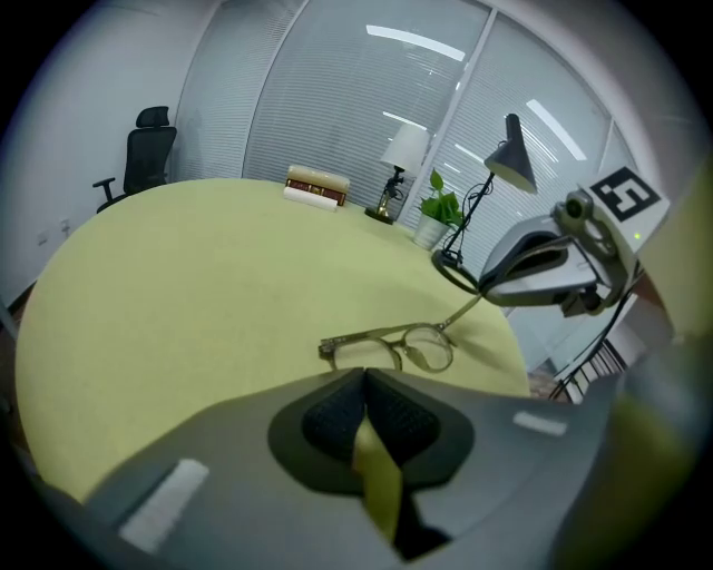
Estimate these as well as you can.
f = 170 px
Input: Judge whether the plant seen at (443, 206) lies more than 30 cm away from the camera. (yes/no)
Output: Yes
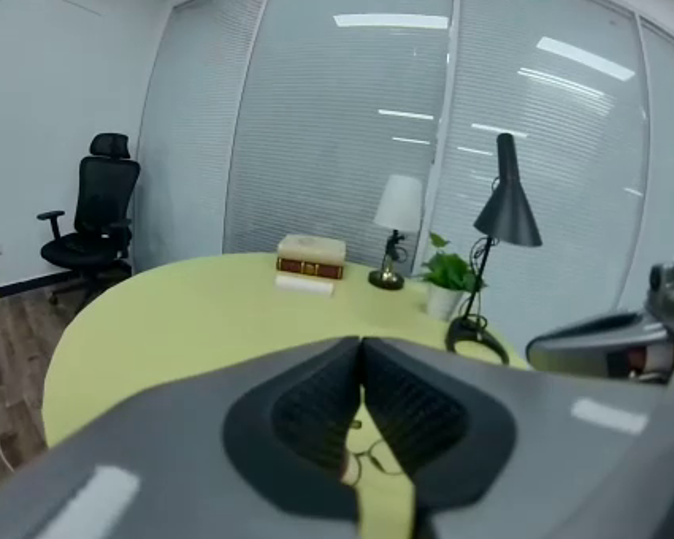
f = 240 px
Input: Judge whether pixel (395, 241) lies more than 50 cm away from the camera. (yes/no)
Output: Yes
